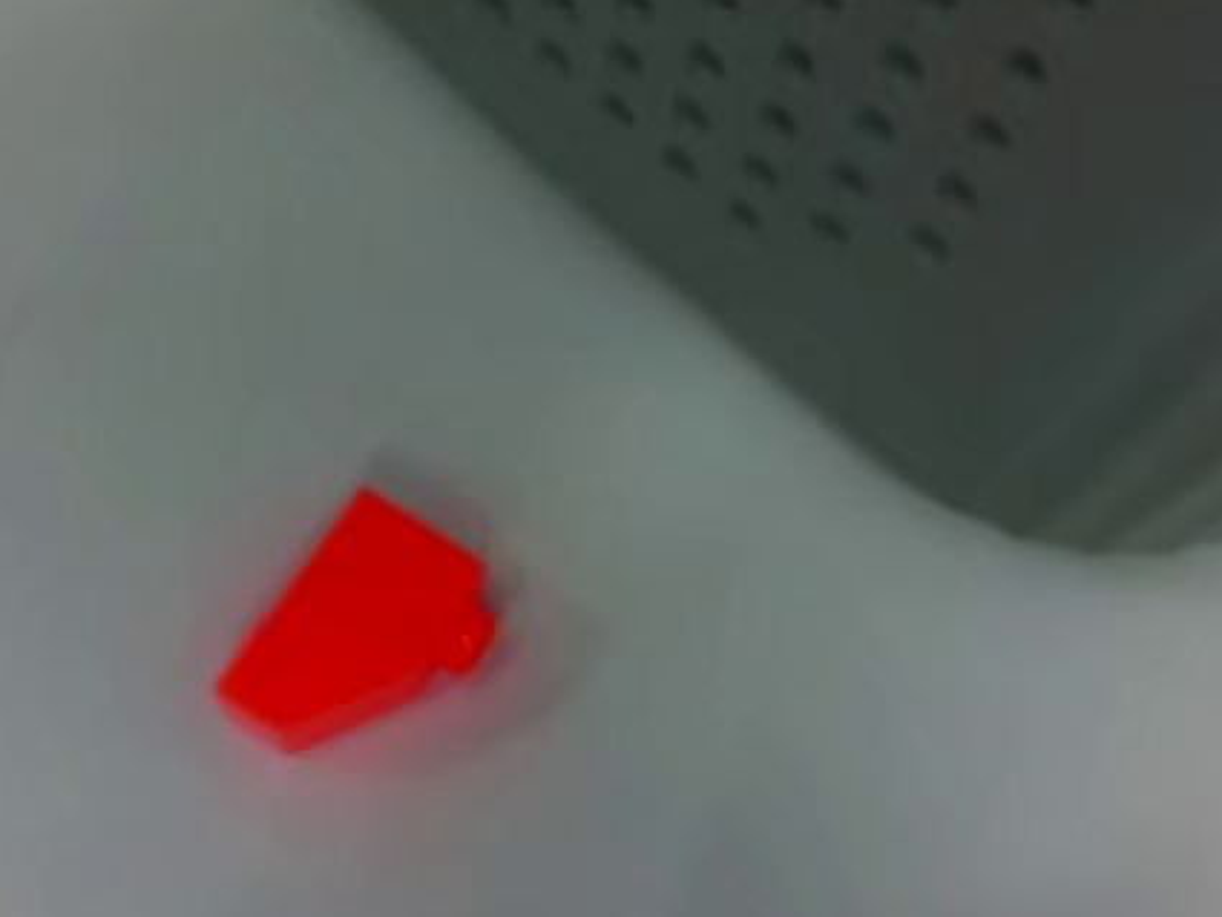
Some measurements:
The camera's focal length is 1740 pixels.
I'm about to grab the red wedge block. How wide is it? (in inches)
1.3
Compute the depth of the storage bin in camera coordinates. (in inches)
6.1
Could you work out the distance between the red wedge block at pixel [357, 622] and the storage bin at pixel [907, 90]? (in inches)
3.7
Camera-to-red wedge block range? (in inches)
8.5
